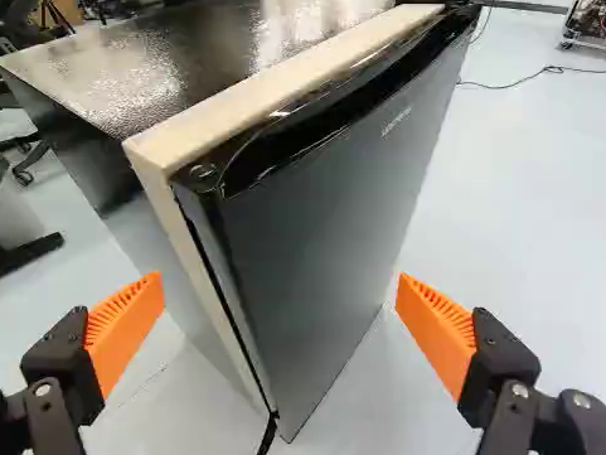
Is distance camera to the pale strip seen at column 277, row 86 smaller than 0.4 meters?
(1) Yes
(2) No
(1) Yes
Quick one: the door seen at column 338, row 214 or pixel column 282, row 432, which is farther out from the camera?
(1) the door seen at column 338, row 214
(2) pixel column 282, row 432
(2) pixel column 282, row 432
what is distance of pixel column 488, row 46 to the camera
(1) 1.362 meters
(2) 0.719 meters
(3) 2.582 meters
(3) 2.582 meters
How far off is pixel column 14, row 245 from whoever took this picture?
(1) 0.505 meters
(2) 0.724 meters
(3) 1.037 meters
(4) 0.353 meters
(3) 1.037 meters
